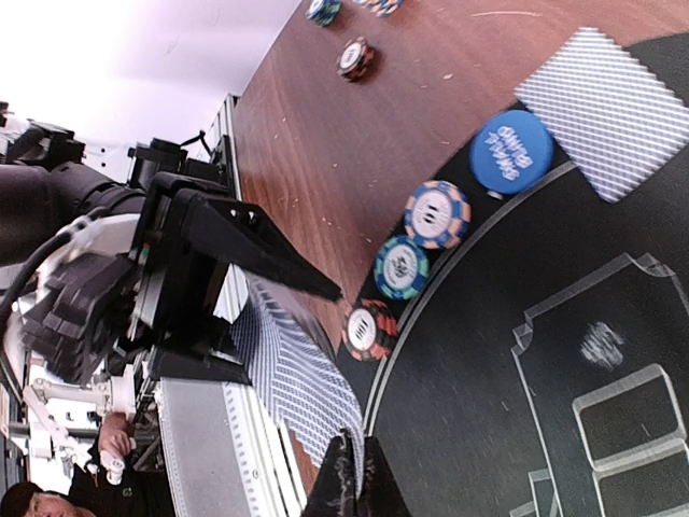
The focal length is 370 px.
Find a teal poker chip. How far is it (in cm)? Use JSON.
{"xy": [401, 271], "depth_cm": 22.4}
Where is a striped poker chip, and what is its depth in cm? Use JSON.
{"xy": [438, 210], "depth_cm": 20.4}
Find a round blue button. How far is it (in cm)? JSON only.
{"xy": [512, 150], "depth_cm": 17.7}
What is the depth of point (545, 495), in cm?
13.3
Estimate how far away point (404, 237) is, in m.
0.225
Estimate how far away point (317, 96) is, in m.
0.357
